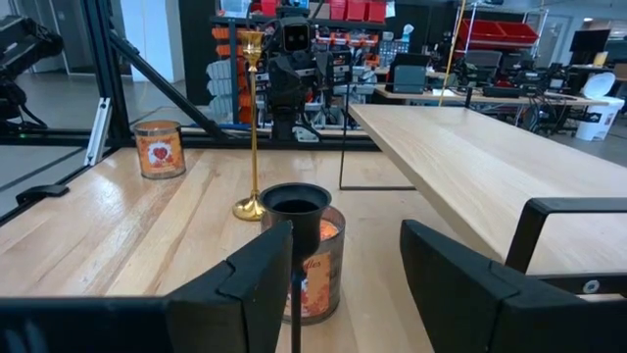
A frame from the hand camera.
### How far does the point at 347,241 lie from the point of view of this shot (millimetres)?
412

### So which is further, the point at 236,19 or the point at 529,335?
point at 236,19

### Which sits closer to the camera, the point at 370,75 or the point at 19,203, in this frame?
point at 19,203

### Depth to the point at 292,187, please. Report lengths in millimetres.
157

### Straight-line distance, the point at 529,335 to the point at 19,203 (millimetres)?
622

